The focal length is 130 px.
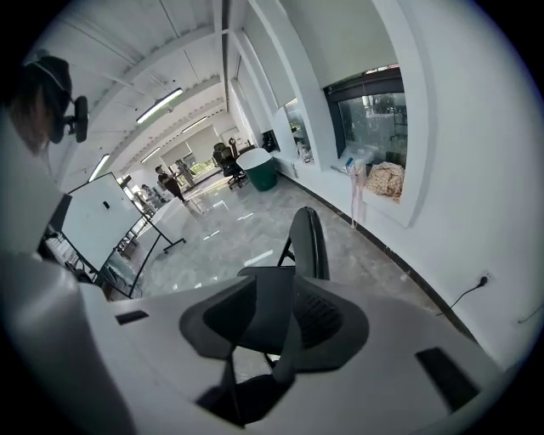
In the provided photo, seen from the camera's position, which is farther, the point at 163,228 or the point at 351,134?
the point at 163,228

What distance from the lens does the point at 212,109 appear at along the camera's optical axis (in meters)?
3.44

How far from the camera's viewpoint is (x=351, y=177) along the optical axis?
83.4 centimetres

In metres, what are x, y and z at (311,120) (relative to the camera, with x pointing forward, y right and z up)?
(0.924, 0.334, 0.794)

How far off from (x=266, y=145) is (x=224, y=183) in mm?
1909

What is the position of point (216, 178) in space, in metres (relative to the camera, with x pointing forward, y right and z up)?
(4.316, -2.004, 1.252)

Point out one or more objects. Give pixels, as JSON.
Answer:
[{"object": "whiteboard stand", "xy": [93, 220]}]

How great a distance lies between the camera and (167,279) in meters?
1.48

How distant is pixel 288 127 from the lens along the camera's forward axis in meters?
1.74

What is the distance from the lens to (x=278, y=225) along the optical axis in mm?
1541

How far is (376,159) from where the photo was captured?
2.754ft

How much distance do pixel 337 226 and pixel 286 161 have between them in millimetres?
1366

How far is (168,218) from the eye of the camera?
2.34 metres

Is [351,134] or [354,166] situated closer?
[354,166]

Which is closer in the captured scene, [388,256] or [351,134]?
[388,256]

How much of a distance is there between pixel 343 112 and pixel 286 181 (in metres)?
1.62

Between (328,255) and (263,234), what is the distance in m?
0.77

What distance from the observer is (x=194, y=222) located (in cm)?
265.8
